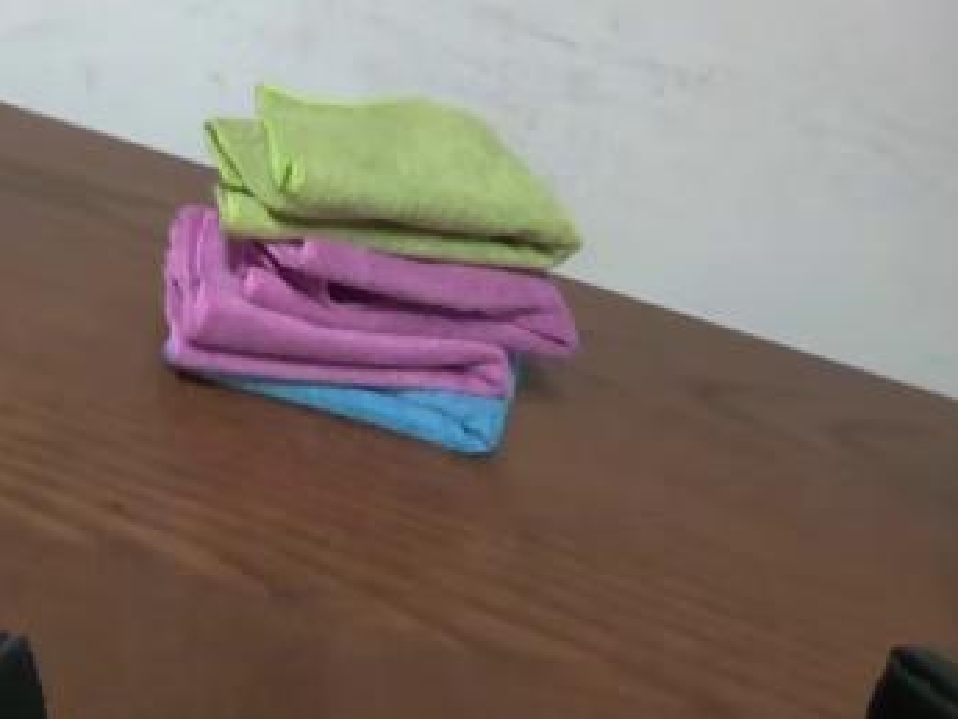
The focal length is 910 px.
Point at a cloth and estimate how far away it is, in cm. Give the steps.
Position in the image: (390, 173)
Opposite edges: (214, 160), (549, 191)
Size in the image = sqrt((549 - 214)^2 + (191 - 160)^2) = 336 px
True size ≈ 15.2 cm
Distance from the camera = focal length * true size / size in the image = 910 * 15.2 / 336 = 41.2 cm
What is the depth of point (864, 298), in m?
0.644
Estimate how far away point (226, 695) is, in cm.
27.4
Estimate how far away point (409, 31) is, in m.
0.584
